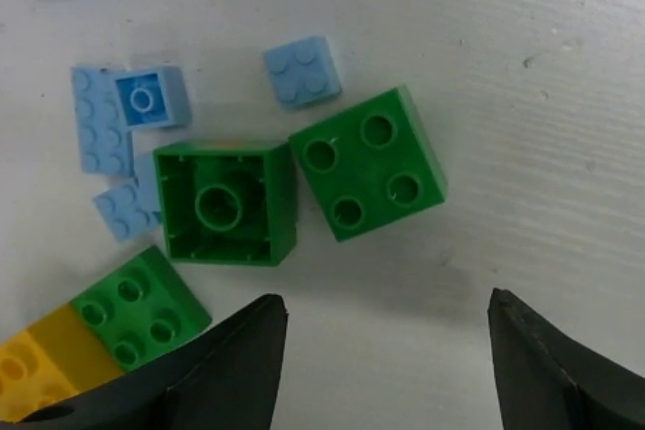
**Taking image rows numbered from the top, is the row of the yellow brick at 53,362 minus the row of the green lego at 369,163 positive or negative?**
Positive.

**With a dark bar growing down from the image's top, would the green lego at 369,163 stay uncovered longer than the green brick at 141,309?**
No.

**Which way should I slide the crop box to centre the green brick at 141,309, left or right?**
Left.

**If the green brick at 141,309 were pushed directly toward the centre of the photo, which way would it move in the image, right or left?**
Right.

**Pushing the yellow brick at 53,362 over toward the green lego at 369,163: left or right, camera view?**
Right.

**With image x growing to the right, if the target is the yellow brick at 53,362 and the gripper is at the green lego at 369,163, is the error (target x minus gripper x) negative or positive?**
Negative.

